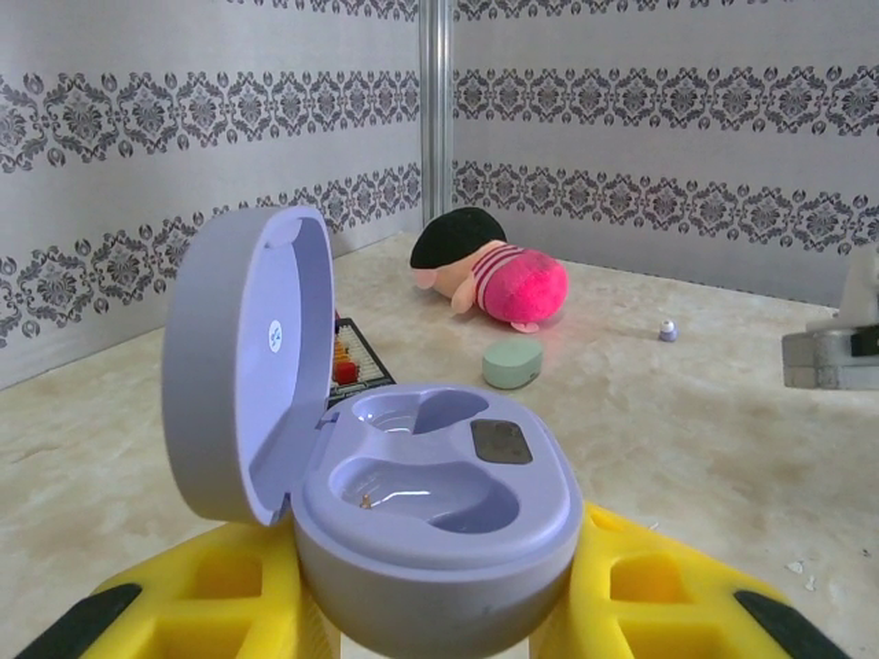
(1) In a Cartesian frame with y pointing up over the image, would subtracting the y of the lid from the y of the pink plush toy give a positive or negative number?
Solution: Positive.
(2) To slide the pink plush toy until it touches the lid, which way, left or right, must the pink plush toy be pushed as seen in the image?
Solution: Left.
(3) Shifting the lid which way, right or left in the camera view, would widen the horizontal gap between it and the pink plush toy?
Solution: Left.
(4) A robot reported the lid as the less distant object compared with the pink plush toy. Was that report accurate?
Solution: Yes.
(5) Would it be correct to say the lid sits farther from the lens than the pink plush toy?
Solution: No.
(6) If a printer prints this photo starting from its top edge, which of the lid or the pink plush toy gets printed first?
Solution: The pink plush toy.
